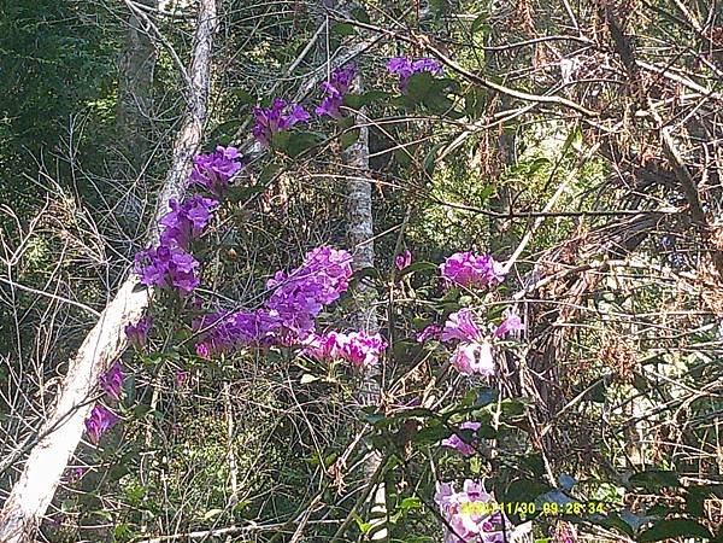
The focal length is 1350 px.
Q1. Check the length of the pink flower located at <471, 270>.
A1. Approx. 0.11 m.

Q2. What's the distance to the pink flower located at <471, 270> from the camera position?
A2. Approx. 2.23 m.

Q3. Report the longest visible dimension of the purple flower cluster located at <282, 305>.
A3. Approx. 0.31 m.

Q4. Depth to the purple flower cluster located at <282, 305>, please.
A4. Approx. 2.35 m.

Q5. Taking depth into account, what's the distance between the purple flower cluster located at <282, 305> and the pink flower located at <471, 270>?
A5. Approx. 0.35 m.

